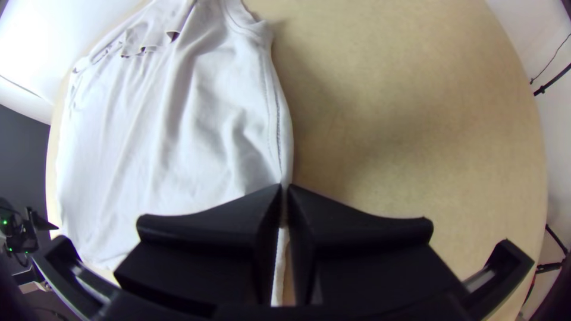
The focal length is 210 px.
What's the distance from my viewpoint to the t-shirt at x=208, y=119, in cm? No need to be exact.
16 cm.
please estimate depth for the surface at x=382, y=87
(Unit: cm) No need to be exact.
14 cm.
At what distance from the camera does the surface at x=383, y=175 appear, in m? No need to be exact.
0.13 m.
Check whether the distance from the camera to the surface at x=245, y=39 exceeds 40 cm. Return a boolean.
False
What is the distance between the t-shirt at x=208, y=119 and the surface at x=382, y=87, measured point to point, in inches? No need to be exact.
6 in.
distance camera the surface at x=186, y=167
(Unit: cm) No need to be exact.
15 cm.
